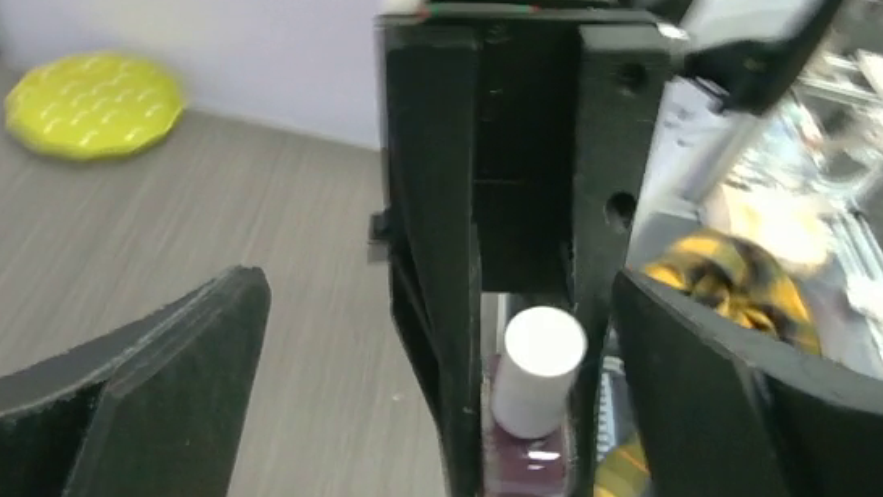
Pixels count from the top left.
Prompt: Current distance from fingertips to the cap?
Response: 3.5 cm

